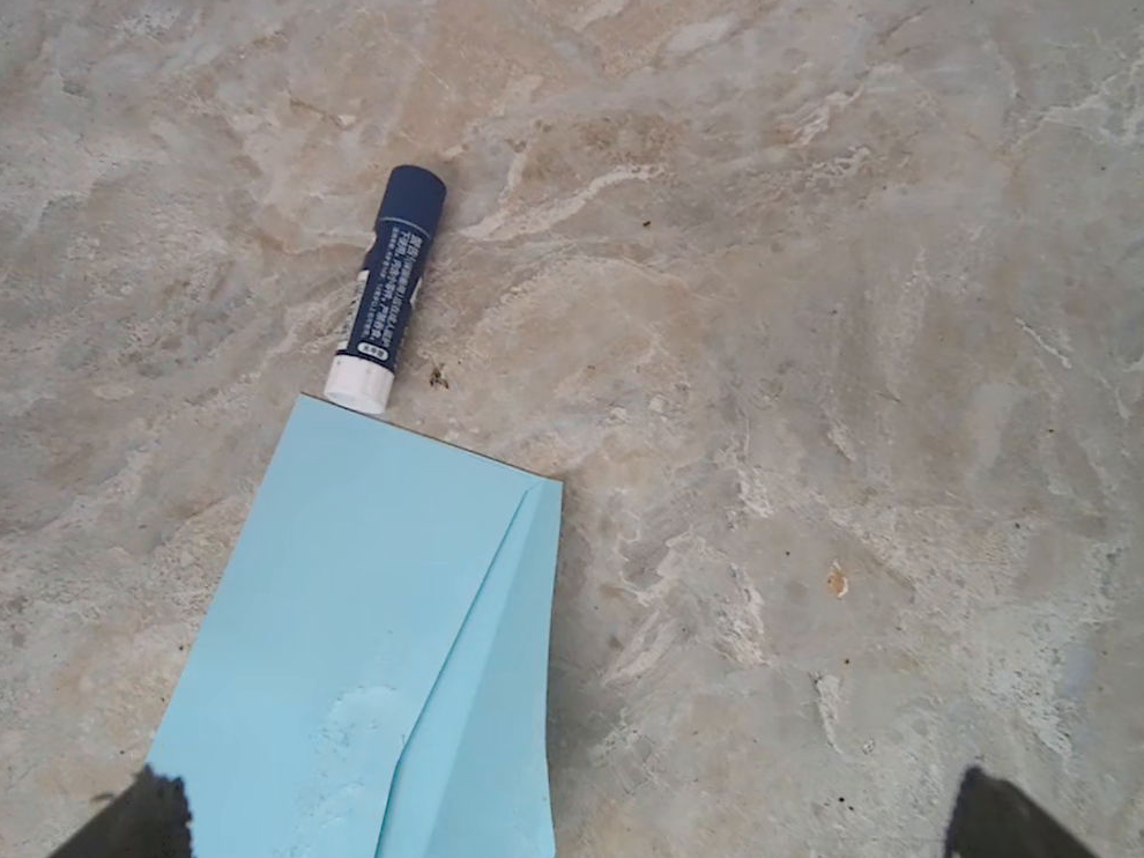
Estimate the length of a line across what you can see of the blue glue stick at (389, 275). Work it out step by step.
Physical size ≈ 10.0 cm
Edge pixels: (351, 408), (421, 168)
Size in the image = sqrt((421 - 351)^2 + (408 - 168)^2) = 250 px
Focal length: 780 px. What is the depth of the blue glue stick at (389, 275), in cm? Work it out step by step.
Distance from the camera = focal length * physical size / size in the image = 780 * 10.0 / 250 = 31.2 cm
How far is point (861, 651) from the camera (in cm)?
28.9
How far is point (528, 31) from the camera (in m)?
0.377
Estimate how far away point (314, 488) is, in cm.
31.8
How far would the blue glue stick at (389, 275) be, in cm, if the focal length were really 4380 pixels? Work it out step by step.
Distance from the camera = focal length * physical size / size in the image = 4380 * 10.0 / 250 = 175.2 cm
